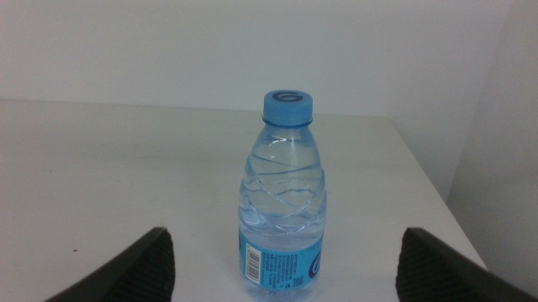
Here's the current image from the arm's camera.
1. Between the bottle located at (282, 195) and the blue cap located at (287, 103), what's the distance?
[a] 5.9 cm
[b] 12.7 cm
a
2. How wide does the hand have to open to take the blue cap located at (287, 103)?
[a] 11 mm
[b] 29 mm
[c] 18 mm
b
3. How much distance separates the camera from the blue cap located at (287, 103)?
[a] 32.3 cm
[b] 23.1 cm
b
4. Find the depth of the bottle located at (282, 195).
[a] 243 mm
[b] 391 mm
a
